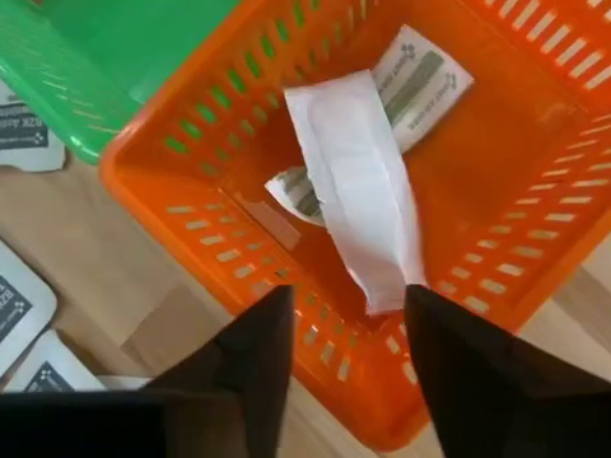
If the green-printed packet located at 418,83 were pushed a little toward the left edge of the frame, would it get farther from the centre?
no
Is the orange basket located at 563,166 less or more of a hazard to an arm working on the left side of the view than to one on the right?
less
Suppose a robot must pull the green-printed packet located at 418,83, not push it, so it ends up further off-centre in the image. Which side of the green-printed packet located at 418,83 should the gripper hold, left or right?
right
